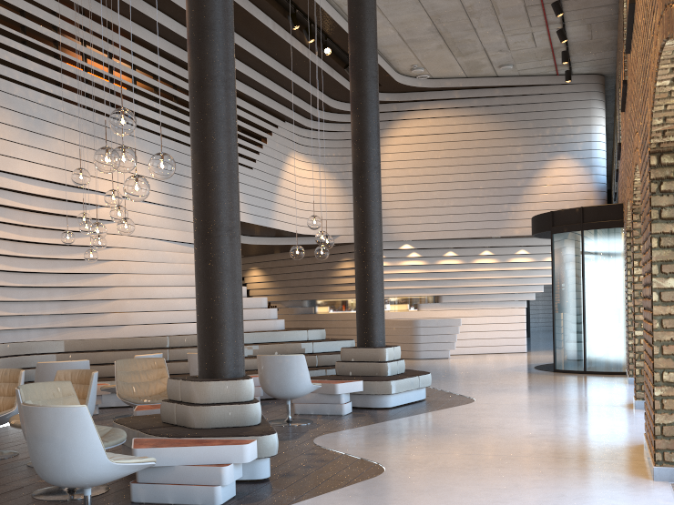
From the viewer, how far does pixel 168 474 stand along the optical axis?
16.6ft

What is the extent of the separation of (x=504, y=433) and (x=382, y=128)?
468 inches

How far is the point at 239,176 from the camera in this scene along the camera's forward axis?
15.0 m

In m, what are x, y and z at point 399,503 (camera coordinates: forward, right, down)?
(4.91, 0.39, 1.57)

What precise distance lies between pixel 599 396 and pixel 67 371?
672cm

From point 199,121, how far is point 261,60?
837 centimetres

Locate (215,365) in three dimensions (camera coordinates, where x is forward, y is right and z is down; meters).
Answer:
(6.16, -0.95, 0.88)

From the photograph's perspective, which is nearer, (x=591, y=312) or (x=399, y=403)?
(x=399, y=403)

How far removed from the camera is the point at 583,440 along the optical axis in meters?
7.06

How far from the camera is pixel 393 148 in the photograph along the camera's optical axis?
18516 millimetres

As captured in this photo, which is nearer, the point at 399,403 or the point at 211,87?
the point at 211,87

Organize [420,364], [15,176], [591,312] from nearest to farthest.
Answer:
[15,176]
[591,312]
[420,364]

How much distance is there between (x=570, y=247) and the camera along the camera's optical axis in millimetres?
13816

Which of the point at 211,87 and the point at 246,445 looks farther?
the point at 211,87

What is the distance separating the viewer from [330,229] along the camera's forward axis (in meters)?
18.4

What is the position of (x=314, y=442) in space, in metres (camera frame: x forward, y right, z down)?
(7.24, -0.20, 1.74)

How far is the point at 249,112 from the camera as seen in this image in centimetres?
1574

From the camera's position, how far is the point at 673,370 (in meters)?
5.47

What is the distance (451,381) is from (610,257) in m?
3.33

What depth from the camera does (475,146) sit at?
1835 centimetres

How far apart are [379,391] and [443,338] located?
8.96 m

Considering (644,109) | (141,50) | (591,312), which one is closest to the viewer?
(644,109)

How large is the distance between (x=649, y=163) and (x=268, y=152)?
1118cm
